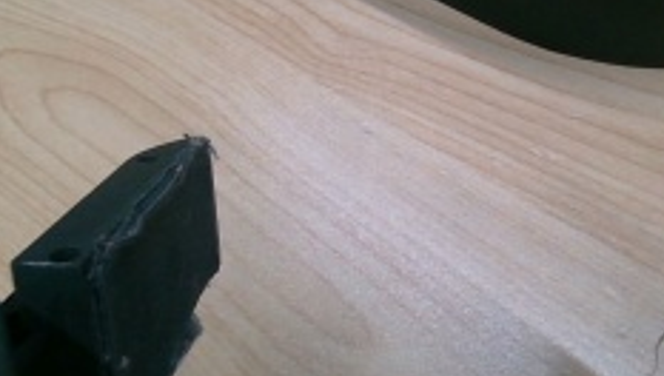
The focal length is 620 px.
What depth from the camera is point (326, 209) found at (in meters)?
0.138

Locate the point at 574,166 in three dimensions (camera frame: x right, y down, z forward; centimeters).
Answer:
(5.8, -0.5, 14.2)

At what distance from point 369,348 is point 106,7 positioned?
12.4cm

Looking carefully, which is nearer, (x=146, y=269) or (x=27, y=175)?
(x=146, y=269)

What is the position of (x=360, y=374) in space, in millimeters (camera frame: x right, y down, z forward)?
(6, 34, 117)

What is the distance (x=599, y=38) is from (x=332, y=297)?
9.9 cm

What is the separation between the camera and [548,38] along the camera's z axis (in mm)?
162

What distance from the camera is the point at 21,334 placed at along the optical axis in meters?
0.069

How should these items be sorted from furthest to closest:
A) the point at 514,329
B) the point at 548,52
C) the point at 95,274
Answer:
the point at 548,52 > the point at 514,329 > the point at 95,274

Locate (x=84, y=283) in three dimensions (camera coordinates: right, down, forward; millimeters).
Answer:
(-25, 10, 66)

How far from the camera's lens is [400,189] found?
14.0 cm

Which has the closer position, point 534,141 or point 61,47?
point 534,141

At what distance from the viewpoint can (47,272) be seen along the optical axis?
0.218 ft

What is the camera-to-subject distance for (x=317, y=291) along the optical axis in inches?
4.99

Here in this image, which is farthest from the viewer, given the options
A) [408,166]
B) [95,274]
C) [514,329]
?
[408,166]

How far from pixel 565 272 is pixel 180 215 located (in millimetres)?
81

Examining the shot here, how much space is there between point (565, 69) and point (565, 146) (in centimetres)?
2.7

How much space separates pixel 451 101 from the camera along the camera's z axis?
155 millimetres

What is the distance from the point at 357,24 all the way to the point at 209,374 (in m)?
0.102

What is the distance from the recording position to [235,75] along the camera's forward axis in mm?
163

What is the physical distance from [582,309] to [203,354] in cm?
7.4

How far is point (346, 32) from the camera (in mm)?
172

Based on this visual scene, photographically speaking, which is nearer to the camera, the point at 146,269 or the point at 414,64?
the point at 146,269
